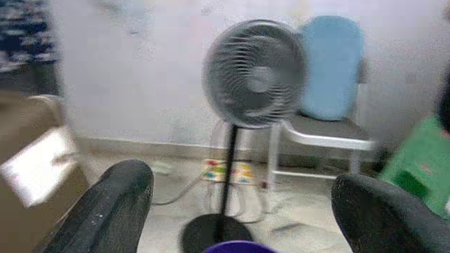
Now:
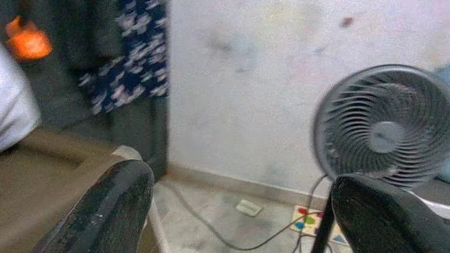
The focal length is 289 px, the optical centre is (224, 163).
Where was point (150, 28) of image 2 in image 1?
out of view
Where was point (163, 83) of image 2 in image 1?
[48, 48]
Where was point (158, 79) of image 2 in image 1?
[42, 43]
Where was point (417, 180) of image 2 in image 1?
[289, 112]
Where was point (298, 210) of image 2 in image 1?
[207, 162]
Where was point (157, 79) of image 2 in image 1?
[40, 43]
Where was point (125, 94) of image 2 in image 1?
[6, 60]
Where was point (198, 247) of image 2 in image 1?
hidden
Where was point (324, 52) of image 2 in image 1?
[208, 11]
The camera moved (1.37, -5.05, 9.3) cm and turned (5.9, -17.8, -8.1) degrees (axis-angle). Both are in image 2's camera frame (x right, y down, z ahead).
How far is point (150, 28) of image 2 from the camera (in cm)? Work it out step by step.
Same point in image 1: out of view, so can't triangulate
Estimated depth ≈ 100.5 cm
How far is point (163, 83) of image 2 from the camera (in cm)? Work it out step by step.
Same point in image 1: (48, 48)
Lens distortion: small
Corrected for the turn = (48, 48) rotated by (-5.9, 17.8, 8.1) degrees = (171, 78)
Shift in x = 171 - 163 = 8 px, too small to triangulate
Estimated depth ≈ 109.5 cm
